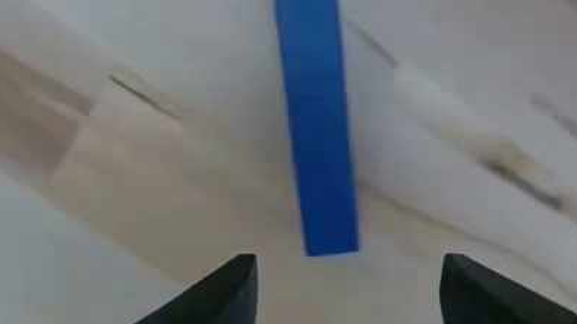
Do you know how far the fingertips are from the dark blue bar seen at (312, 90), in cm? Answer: approx. 4.3 centimeters
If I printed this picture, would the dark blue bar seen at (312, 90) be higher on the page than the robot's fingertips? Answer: yes
